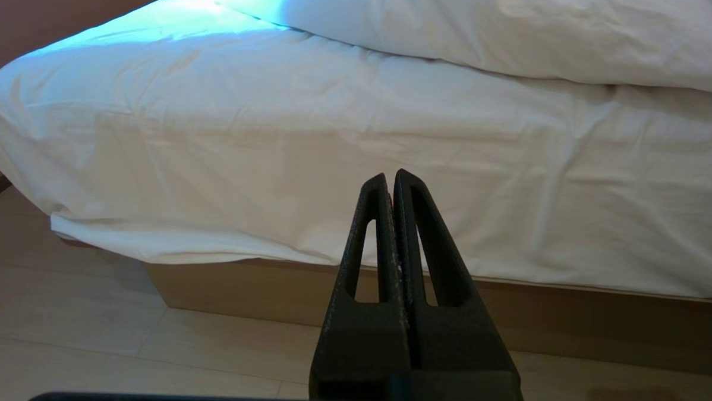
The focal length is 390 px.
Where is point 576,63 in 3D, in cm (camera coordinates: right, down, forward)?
(23.8, -14.8, 42.0)

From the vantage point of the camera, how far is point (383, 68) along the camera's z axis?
1.779 ft

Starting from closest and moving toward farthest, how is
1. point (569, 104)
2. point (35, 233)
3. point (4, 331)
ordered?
1. point (569, 104)
2. point (4, 331)
3. point (35, 233)

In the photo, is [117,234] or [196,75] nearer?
[196,75]

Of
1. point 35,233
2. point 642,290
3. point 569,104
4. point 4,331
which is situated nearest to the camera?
point 569,104

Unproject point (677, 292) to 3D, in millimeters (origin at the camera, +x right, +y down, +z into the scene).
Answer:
(425, 122, 511)

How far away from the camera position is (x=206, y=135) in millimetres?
535

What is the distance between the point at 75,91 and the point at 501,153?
2.026ft

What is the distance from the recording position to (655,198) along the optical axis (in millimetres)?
451

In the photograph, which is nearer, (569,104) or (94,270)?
(569,104)

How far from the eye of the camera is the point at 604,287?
1.733ft

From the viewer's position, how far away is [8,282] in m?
1.04

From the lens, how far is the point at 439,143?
0.48 meters

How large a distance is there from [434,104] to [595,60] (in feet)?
0.57

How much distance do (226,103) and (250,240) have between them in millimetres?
211

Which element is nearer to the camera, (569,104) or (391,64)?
(569,104)

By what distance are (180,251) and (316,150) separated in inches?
11.99

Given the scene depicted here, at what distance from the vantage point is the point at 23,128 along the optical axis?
0.61 meters

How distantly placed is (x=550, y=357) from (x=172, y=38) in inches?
37.38

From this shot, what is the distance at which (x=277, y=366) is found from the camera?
80.8 centimetres

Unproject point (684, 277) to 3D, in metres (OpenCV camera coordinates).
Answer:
(0.421, 0.099, 0.493)

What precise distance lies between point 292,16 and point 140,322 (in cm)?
76.2

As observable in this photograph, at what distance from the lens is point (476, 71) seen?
1.631 ft
